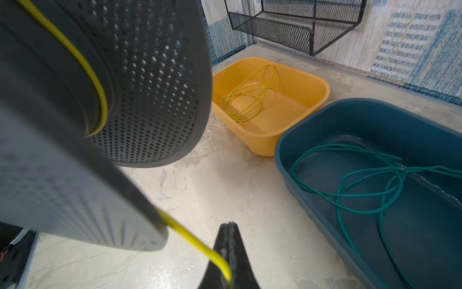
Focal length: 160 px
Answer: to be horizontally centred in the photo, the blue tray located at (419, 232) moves left.
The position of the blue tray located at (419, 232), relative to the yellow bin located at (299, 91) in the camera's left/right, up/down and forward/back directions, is 6.2 cm right, 18.2 cm down and 15.0 cm back.
